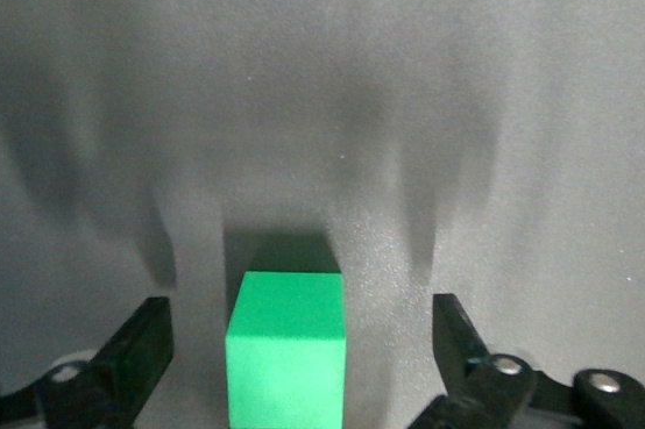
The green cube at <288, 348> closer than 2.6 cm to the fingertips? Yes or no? no
